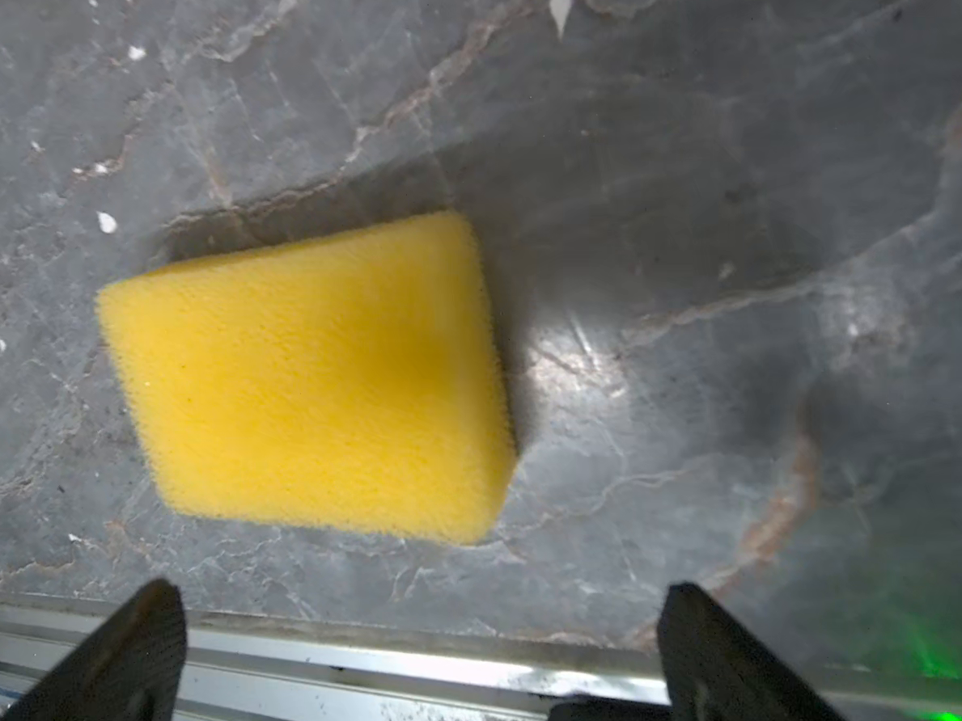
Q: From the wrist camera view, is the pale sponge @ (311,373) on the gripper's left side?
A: yes
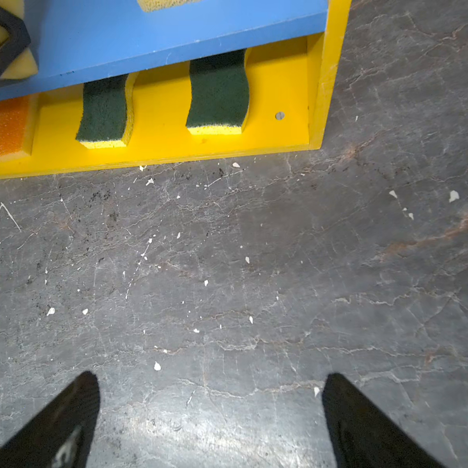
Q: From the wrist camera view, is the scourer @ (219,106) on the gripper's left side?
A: no
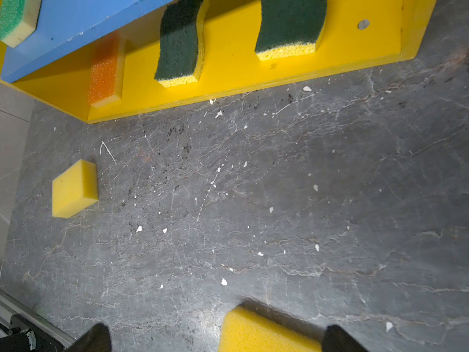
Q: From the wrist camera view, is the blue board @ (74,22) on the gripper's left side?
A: yes
